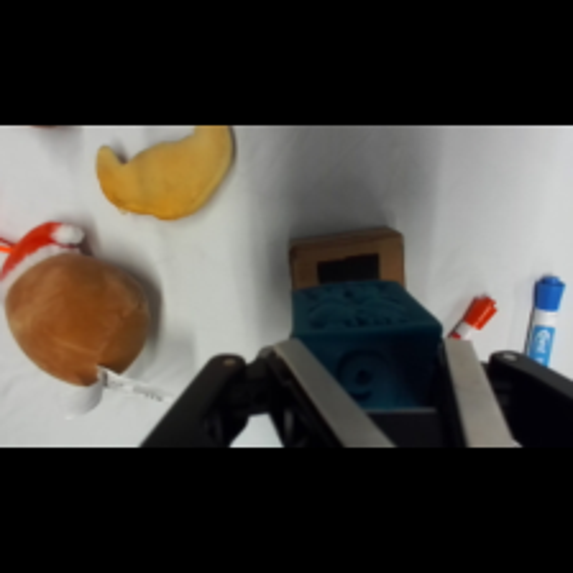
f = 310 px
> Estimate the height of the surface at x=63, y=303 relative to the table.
6.5 cm
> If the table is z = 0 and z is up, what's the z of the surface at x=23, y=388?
0.0 cm
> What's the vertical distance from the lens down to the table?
26.9 cm
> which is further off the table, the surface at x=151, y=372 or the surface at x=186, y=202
The surface at x=186, y=202
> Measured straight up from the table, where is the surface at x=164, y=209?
2.8 cm
